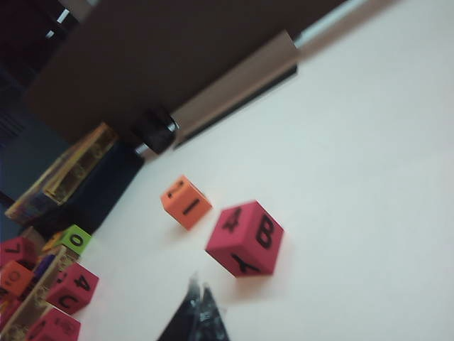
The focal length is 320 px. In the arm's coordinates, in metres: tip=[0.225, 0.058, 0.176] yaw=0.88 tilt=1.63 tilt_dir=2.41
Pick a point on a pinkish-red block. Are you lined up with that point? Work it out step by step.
Pinkish-red block: at (246, 237)
Spot straight below the gripper: below the image
Offset right in the image: about -0.056 m
Offset up in the image: about 0.165 m
Image right, in the arm's axes = (cos(yaw), sin(yaw)) = (cos(0.88), sin(0.88)) = (0.637, 0.771)
Image up, in the arm's axes = (-sin(yaw), cos(yaw)) = (-0.771, 0.637)
Move = offset right * image right + offset up * image up = -0.056 * (0.637, 0.771) + 0.165 * (-0.771, 0.637) = (-0.163, 0.062) m
New position = tip + move = (0.225, 0.058) + (-0.163, 0.062) = (0.062, 0.120) m
Distance to move = sqrt((-0.163)^2 + 0.062^2) = 0.174 m
Lined up (within 0.02 m)? 0.174 >= 0.02, so no
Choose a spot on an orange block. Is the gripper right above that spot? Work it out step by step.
Orange block: at (183, 202)
Spot straight below the gripper: below the image
Offset right in the image: about -0.161 m
Offset up in the image: about 0.316 m
Image right, in the arm's axes = (cos(yaw), sin(yaw)) = (cos(0.88), sin(0.88)) = (0.637, 0.771)
Image up, in the arm's axes = (-sin(yaw), cos(yaw)) = (-0.771, 0.637)
Move = offset right * image right + offset up * image up = -0.161 * (0.637, 0.771) + 0.316 * (-0.771, 0.637) = (-0.346, 0.077) m
New position = tip + move = (0.225, 0.058) + (-0.346, 0.077) = (-0.121, 0.135) m
Distance to move = sqrt((-0.346)^2 + 0.077^2) = 0.354 m
Lined up (within 0.02 m)? 0.354 >= 0.02, so no
